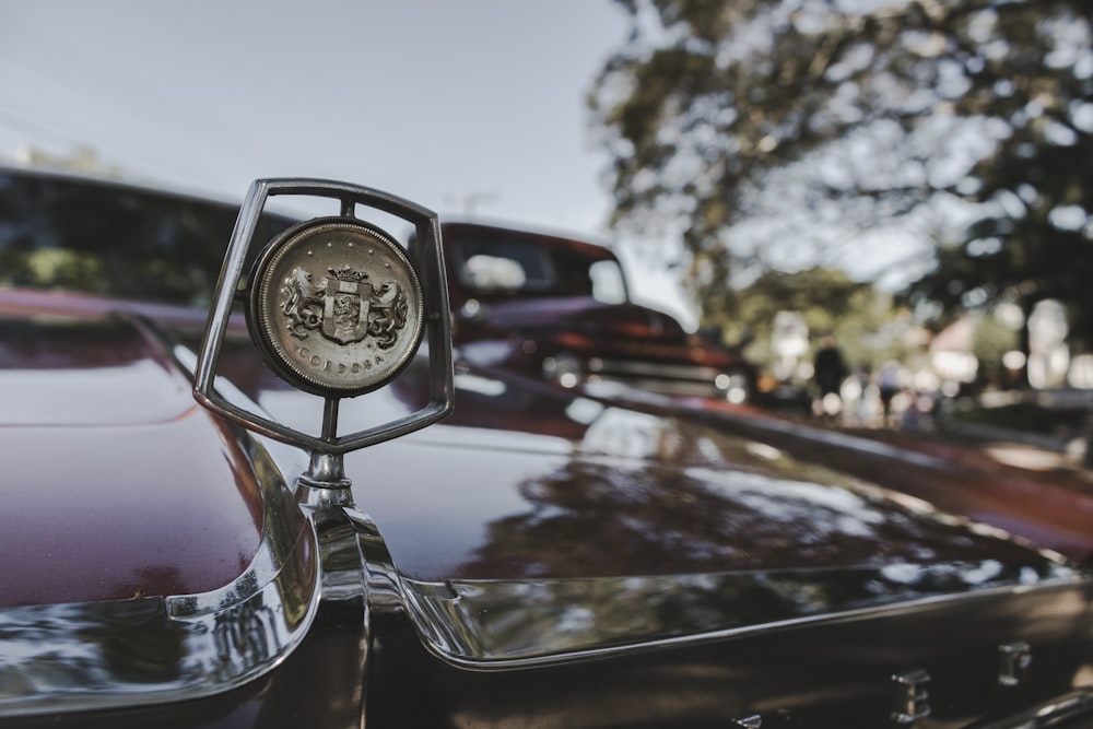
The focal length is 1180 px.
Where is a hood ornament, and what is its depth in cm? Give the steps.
Location: (333, 315)
Endpoints: (325, 488), (342, 184)
Apparent size = √((342 - 325)² + (488 - 184)²) = 304 px
True size ≈ 9.3 cm
Distance = focal length × true size / apparent size = 1180 × 9.3 / 304 = 36.1 cm
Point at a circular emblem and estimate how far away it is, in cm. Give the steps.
Location: (335, 307)
Endpoints: (291, 228), (380, 386)
Apparent size = √((380 - 291)² + (386 - 228)²) = 181 px
True size ≈ 5.5 cm
Distance = focal length × true size / apparent size = 1180 × 5.5 / 181 = 35.9 cm
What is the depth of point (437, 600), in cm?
36.5
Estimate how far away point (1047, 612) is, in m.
0.449
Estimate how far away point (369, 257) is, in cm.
36.2
